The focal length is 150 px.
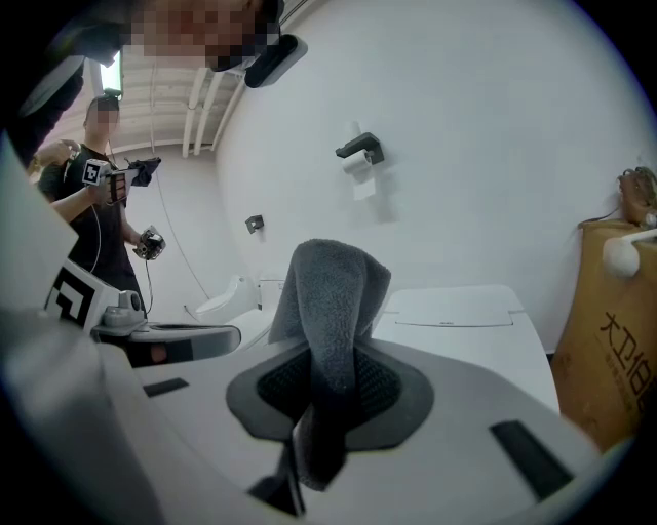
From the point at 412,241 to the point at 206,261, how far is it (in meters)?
2.29

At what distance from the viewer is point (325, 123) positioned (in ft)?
2.07

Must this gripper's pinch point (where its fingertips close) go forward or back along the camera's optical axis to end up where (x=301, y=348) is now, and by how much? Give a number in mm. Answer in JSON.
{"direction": "back", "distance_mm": 24}

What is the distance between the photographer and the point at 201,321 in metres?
1.17

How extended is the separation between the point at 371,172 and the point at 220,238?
2.16 metres

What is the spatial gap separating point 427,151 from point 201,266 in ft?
8.00

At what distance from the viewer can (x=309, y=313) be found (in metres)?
0.09

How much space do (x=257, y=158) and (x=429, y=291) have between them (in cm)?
148.4

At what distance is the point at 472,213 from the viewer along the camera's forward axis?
0.41 metres

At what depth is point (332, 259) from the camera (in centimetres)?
10.4

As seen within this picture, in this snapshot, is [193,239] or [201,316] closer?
[201,316]

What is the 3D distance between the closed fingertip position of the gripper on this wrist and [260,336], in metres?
0.61

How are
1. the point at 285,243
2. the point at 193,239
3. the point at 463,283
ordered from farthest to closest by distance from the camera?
the point at 193,239 → the point at 285,243 → the point at 463,283

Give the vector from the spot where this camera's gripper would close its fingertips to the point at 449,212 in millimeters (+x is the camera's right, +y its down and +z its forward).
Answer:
(422, -227, 352)

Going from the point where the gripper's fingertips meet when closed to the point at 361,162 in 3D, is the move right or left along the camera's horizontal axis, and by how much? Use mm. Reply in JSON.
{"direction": "right", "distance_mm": 121}

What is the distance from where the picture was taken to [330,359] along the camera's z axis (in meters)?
0.08

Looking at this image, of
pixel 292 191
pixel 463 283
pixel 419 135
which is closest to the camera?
pixel 419 135

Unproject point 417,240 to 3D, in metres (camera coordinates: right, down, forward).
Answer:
(0.339, -0.085, 0.567)

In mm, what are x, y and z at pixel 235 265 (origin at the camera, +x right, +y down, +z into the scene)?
(-1371, 44, 2025)

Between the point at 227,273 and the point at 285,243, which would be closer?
the point at 285,243

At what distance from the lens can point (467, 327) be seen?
0.907 feet

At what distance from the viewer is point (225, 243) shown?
6.358 ft

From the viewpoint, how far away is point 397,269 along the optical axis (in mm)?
657

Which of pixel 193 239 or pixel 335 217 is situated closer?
pixel 335 217

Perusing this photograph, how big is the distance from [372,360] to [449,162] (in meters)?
0.64

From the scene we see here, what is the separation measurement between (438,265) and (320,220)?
2.048ft

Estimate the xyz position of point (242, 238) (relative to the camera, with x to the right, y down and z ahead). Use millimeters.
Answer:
(-1038, -277, 1671)
